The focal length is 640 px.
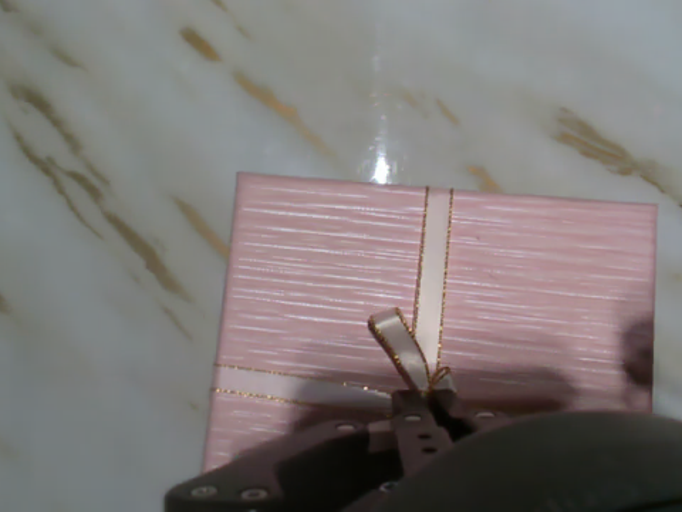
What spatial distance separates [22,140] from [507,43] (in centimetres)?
20.8

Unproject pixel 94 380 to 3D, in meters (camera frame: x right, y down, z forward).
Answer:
(-0.102, 0.051, 0.263)

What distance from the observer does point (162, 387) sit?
10.33 inches

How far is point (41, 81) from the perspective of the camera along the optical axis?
0.27 m

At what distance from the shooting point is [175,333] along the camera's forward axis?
264 millimetres

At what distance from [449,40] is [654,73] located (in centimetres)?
8.3

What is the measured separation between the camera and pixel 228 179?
26.7 cm

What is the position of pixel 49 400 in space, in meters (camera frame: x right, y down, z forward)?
(-0.121, 0.060, 0.263)

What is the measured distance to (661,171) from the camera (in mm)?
265

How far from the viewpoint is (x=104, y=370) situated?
263 mm

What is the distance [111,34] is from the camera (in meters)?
0.27

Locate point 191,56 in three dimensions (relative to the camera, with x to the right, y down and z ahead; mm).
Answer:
(-63, -84, 270)

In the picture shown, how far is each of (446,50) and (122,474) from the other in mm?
219

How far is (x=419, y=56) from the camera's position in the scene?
269 mm

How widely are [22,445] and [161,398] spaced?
0.200 ft

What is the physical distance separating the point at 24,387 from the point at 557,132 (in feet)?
0.80

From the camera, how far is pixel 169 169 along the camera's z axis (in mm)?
268
